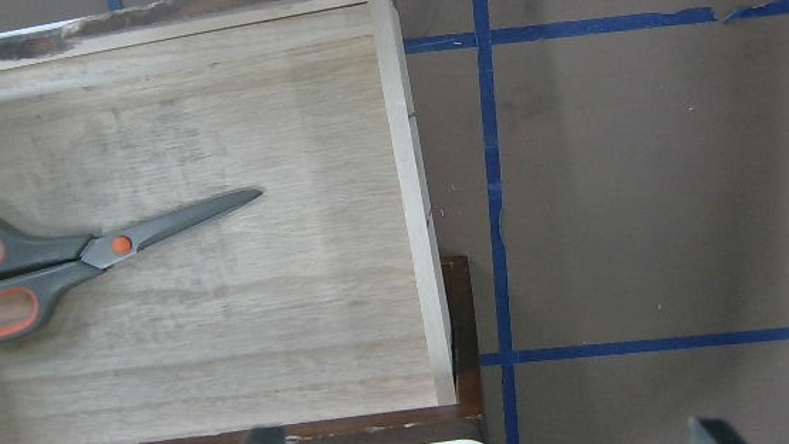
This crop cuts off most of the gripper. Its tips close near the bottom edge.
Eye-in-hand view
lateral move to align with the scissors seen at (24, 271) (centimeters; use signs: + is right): -23
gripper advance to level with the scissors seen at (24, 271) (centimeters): 19
